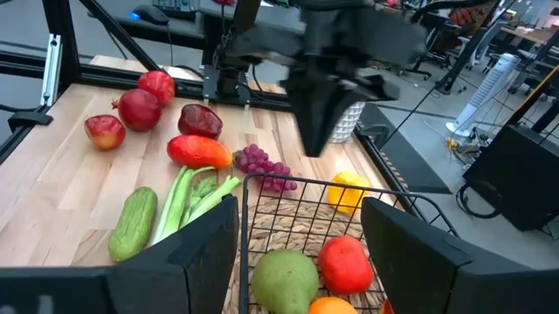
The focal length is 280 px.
### Going 0.21 m along the direction the fingers point: short of the pear located at (284, 282) still?
Nope

### Is the red pepper located at (348, 275) less than 0.13 m from the gripper's fingertips?
Nope

### What's the sideways correction so the jaws line up with the pear located at (284, 282) (m)?
0.003 m left

